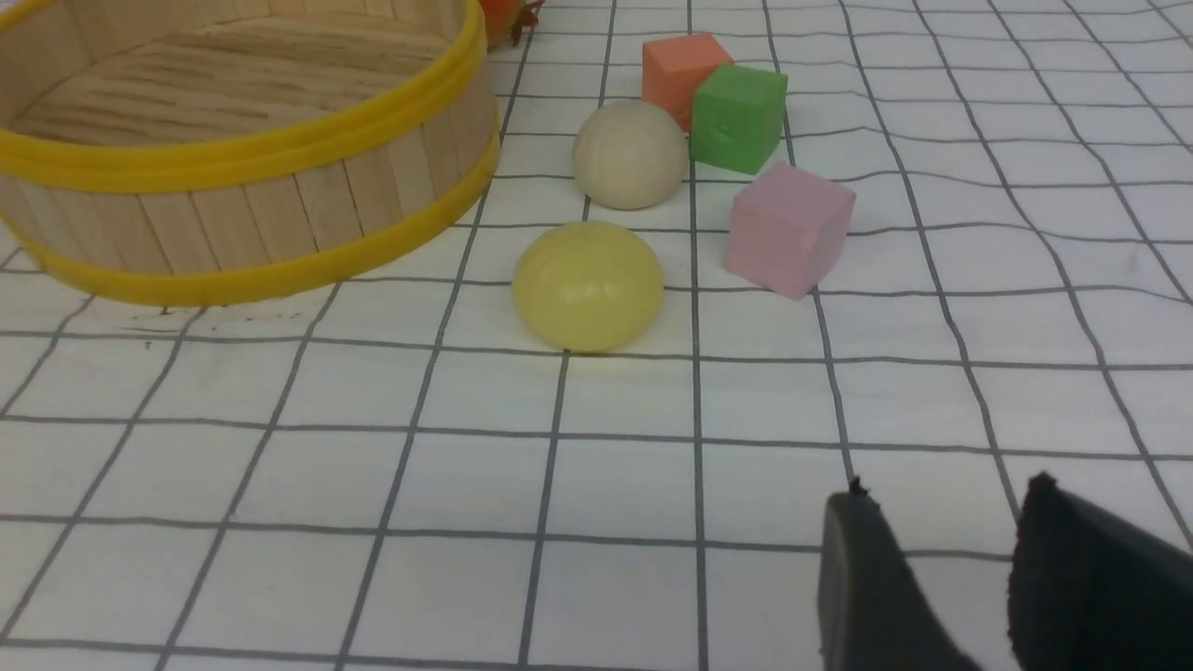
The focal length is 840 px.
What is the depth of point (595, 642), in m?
0.226
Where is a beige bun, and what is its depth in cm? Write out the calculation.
Location: (629, 154)
Endpoints: (571, 155), (688, 155)
Apparent size = 688 - 571 = 117 px
Physical size ≈ 5.0 cm
Distance = focal length × physical size / apparent size = 840 × 5.0 / 117 = 35.9 cm
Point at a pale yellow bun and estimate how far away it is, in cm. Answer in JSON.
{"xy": [587, 284], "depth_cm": 28.6}
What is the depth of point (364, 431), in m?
0.282
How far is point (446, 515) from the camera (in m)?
0.256
